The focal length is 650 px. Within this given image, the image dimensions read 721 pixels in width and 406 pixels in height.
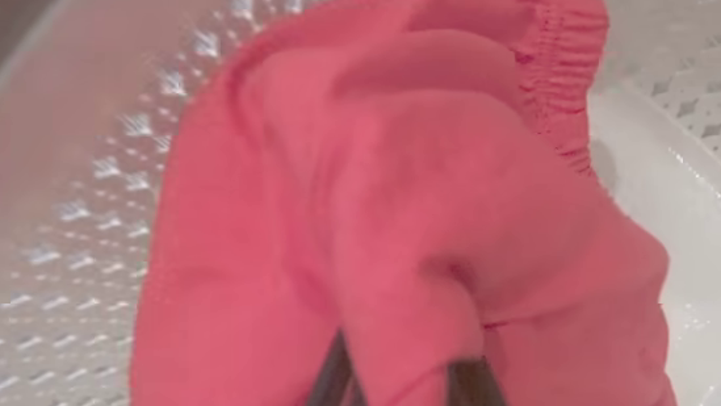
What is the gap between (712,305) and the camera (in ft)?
0.74

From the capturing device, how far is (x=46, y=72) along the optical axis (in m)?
0.27

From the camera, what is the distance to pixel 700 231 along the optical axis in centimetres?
22.3

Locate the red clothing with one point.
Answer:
(381, 195)

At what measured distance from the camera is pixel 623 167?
0.739 feet

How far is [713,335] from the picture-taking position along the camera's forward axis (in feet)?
0.74
